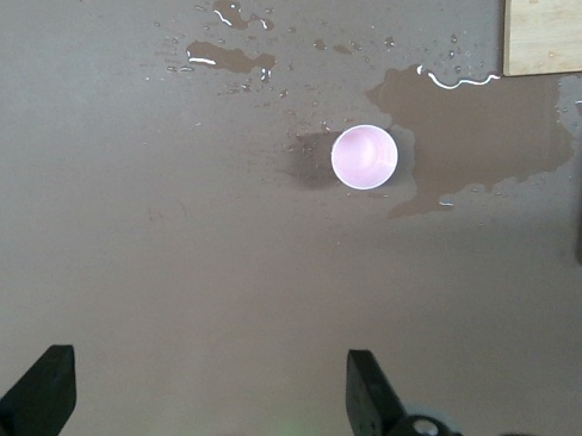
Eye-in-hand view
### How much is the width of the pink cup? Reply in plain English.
Around 8.1 centimetres across.

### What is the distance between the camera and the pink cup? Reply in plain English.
The depth is 58.5 centimetres.

